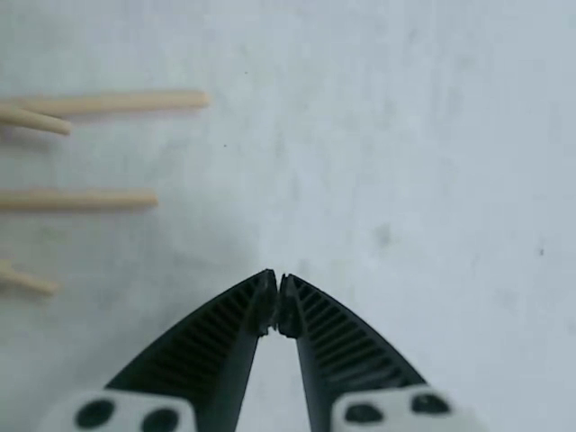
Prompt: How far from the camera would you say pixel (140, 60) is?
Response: roughly 13.9cm

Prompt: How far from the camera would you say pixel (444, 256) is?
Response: roughly 17.2cm

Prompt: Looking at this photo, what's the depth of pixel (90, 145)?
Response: roughly 13.3cm

